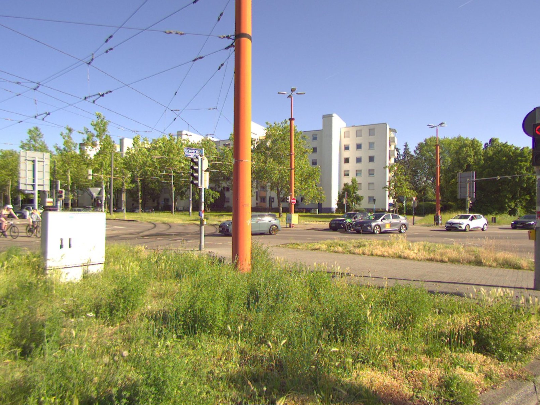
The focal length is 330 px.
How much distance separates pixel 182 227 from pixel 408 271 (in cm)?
2156

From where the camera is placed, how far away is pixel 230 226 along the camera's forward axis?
25.1 ft

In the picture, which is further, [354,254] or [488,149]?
[488,149]

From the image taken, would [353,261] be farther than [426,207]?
No

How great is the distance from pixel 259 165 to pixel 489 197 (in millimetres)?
40654

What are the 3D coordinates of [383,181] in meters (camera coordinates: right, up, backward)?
(23.61, 4.22, -70.21)

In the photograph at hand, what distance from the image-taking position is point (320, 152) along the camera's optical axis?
72051mm

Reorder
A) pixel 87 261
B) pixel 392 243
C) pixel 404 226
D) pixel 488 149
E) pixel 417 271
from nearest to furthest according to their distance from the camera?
pixel 87 261 < pixel 417 271 < pixel 392 243 < pixel 404 226 < pixel 488 149

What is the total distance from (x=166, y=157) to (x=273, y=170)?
1784 centimetres

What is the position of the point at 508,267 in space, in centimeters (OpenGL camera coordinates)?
(641, -169, -915)

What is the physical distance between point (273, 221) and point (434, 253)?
12.7m

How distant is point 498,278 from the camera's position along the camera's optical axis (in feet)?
24.4

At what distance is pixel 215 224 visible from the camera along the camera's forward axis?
31.8 meters

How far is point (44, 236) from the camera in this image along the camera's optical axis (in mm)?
6298

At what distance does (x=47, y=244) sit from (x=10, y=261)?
0.64m

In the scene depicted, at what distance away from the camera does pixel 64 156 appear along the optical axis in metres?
49.9

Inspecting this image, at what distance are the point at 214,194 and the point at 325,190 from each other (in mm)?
25149

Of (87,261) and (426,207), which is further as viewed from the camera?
(426,207)

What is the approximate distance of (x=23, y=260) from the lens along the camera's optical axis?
5.98 m

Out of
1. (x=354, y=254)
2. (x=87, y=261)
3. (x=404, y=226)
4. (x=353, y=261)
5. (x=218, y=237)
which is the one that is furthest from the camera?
(x=404, y=226)

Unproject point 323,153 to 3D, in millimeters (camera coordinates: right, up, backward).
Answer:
(11334, 10032, -71660)

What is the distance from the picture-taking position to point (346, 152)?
73.7 metres

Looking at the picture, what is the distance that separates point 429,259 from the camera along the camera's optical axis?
403 inches
